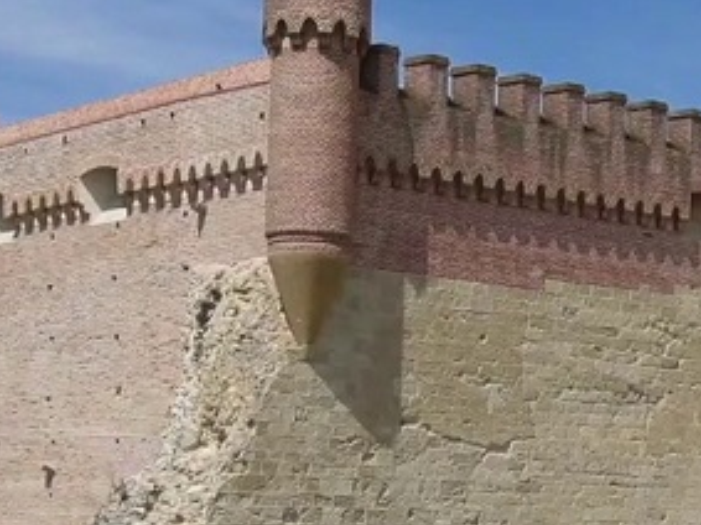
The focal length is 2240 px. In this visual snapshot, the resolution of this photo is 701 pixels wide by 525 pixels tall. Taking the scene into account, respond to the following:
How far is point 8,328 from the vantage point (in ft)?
109

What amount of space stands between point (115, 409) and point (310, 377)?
4293mm

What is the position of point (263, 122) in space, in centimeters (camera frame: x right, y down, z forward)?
(-106, -172, 2764)

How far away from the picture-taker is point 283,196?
26892 mm

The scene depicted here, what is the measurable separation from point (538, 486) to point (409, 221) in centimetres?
392

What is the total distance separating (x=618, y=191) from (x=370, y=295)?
171 inches

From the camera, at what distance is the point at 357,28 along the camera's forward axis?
88.1 feet

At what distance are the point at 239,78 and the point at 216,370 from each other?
3.78 meters

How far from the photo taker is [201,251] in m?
28.8

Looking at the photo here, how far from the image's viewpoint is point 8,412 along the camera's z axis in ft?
108

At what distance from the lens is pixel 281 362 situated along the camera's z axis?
26.9 metres

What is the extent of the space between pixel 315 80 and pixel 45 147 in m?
6.98

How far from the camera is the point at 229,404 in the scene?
27162 mm

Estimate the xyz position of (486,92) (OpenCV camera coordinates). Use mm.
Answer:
(1750, -2184, 28783)

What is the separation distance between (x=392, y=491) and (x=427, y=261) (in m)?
2.91

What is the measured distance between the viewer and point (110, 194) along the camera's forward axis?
31.2 meters

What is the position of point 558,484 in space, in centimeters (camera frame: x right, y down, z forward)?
(271, 289, 2914)

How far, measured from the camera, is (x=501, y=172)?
2887cm
